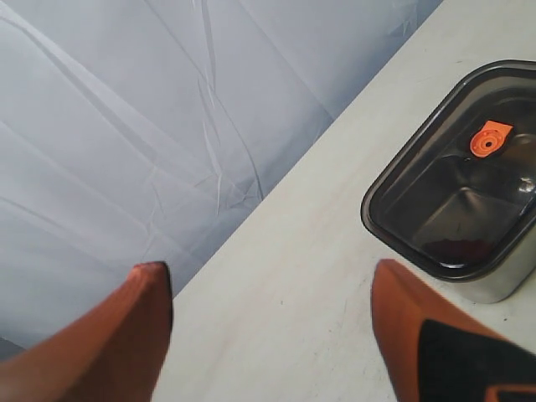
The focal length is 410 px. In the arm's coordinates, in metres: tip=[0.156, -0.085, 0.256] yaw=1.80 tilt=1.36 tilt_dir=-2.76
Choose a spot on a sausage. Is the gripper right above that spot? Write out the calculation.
Sausage: at (456, 249)
Going straight down, the gripper lands: below the picture
Gap right in the picture ~ 0.037 m
Gap up in the picture ~ 0.191 m
Picture right, in the arm's axes = (cos(yaw), sin(yaw)) = (cos(1.80), sin(1.80)) = (-0.227, 0.974)
Picture up, in the arm's axes = (-sin(yaw), cos(yaw)) = (-0.974, -0.227)
Move = gap right * picture right + gap up * picture up = 0.037 * (-0.227, 0.974) + 0.191 * (-0.974, -0.227) = (-0.194, -0.007) m
Goal = tip + move = (0.156, -0.085) + (-0.194, -0.007) = (-0.038, -0.092) m
Distance to move = sqrt((-0.194)**2 + (-0.007)**2) = 0.194 m
Lined up (within 0.02 m)? 0.194 >= 0.02, so no
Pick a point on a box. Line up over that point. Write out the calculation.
Box: at (502, 284)
Going straight down, the gripper lands: below the picture
Gap right in the picture ~ 0.056 m
Gap up in the picture ~ 0.141 m
Picture right, in the arm's axes = (cos(yaw), sin(yaw)) = (cos(1.80), sin(1.80)) = (-0.227, 0.974)
Picture up, in the arm's axes = (-sin(yaw), cos(yaw)) = (-0.974, -0.227)
Move = gap right * picture right + gap up * picture up = 0.056 * (-0.227, 0.974) + 0.141 * (-0.974, -0.227) = (-0.150, 0.023) m
Goal = tip + move = (0.156, -0.085) + (-0.150, 0.023) = (0.006, -0.062) m
Distance to move = sqrt((-0.150)**2 + 0.023**2) = 0.152 m
Lined up before the move (within 0.02 m)? 0.152 >= 0.02, so no
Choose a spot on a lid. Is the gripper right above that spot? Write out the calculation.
Lid: at (418, 167)
Going straight down, the gripper lands: below the picture
Gap right in the picture ~ 0.045 m
Gap up in the picture ~ 0.289 m
Picture right, in the arm's axes = (cos(yaw), sin(yaw)) = (cos(1.80), sin(1.80)) = (-0.227, 0.974)
Picture up, in the arm's axes = (-sin(yaw), cos(yaw)) = (-0.974, -0.227)
Move = gap right * picture right + gap up * picture up = 0.045 * (-0.227, 0.974) + 0.289 * (-0.974, -0.227) = (-0.292, -0.022) m
Goal = tip + move = (0.156, -0.085) + (-0.292, -0.022) = (-0.136, -0.107) m
Distance to move = sqrt((-0.292)**2 + (-0.022)**2) = 0.293 m
Lined up (within 0.02 m)? 0.293 >= 0.02, so no
